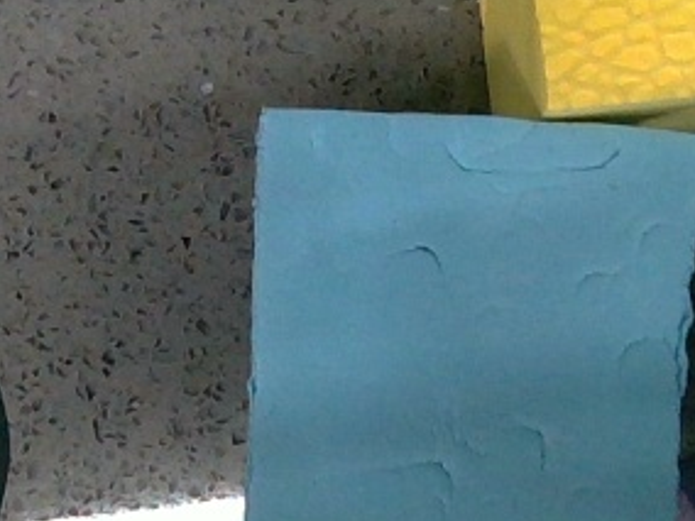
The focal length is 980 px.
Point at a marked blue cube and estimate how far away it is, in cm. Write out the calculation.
Pixel: (473, 277)
Edges: (253, 329), (685, 360)
Span in the image = √((685 − 253)² + (360 − 329)²) = 433 px
Real span ≈ 5.1 cm
Distance = focal length × real span ÷ span in the image = 980 × 5.1 ÷ 433 = 11.5 cm
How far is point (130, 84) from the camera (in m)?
0.183
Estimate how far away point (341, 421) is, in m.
0.116
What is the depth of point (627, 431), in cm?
11.3
